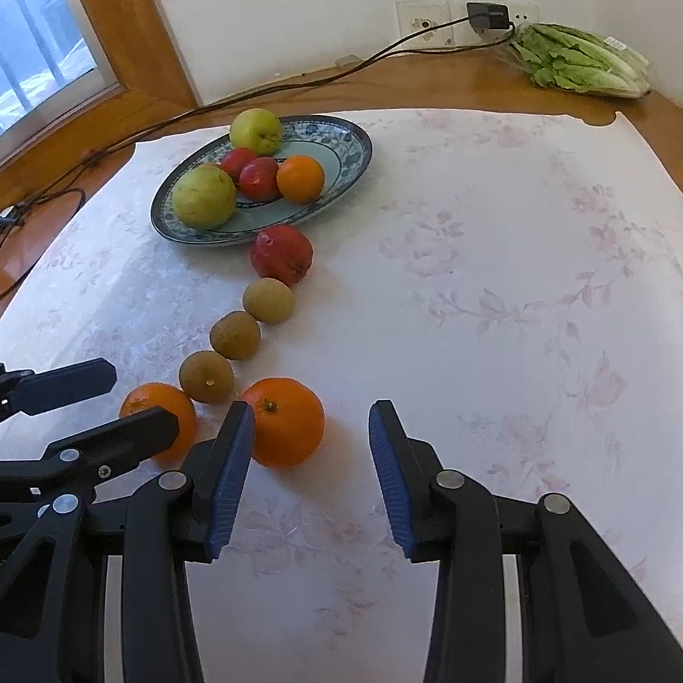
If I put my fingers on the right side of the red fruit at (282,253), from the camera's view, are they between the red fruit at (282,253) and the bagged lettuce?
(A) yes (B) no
A
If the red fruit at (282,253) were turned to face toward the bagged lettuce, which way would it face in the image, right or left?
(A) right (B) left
A
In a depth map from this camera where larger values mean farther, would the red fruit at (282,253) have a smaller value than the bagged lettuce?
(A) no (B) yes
B
